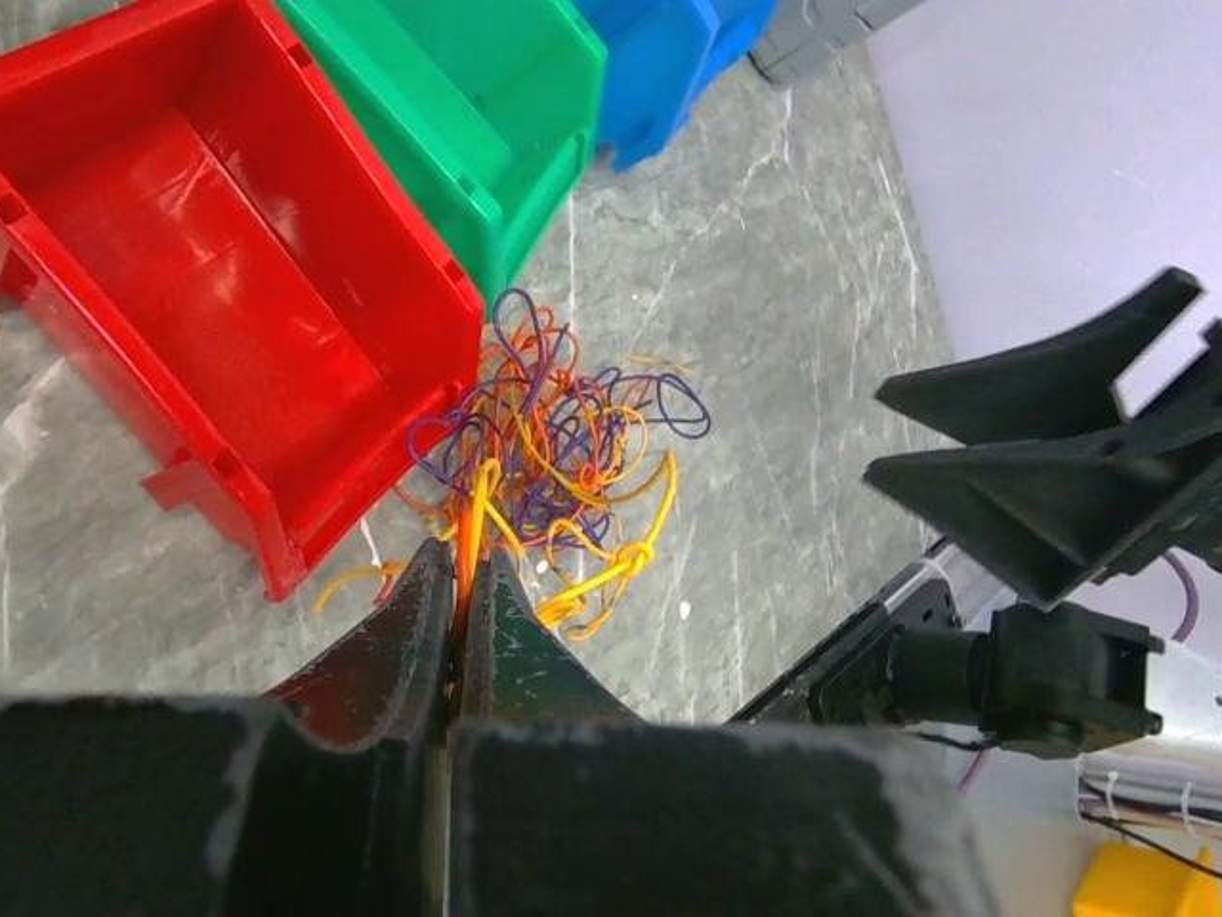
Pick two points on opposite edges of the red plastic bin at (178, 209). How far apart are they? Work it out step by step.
Physical span: about 13.0 cm
Edges: (72, 362), (371, 149)
Span in pixels = sqrt((371 - 72)^2 + (362 - 149)^2) = 367 px
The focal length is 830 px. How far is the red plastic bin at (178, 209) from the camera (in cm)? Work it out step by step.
Depth = focal length * physical span / span in pixels = 830 * 13.0 / 367 = 29.4 cm
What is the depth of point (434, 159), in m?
0.306
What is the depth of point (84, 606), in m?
0.288
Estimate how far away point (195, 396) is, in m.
0.319
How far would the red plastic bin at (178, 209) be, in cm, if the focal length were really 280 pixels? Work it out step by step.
Depth = focal length * physical span / span in pixels = 280 * 13.0 / 367 = 9.9 cm
